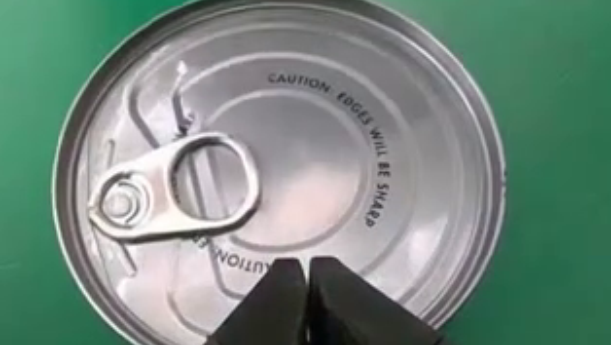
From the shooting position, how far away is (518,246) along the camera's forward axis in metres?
0.142

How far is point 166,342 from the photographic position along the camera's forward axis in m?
0.105

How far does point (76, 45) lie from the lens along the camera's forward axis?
18.6 cm

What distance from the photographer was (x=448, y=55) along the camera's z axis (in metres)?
0.128

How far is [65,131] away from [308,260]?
5.3 centimetres

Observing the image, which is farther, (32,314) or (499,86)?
(499,86)

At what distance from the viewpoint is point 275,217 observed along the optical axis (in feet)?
0.379

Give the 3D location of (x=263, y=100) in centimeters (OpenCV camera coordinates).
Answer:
(-0.9, -1.4, 12.4)

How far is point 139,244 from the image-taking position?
11.3 centimetres

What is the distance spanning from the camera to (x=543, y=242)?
142 millimetres

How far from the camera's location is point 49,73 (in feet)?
0.589

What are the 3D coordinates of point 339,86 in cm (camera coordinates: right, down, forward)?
(0.6, -1.7, 12.6)

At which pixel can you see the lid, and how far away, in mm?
(285, 160), 120 mm

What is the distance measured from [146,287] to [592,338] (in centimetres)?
8.8

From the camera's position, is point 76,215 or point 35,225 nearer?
point 76,215

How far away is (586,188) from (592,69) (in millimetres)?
38

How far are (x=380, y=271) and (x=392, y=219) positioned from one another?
0.010 meters
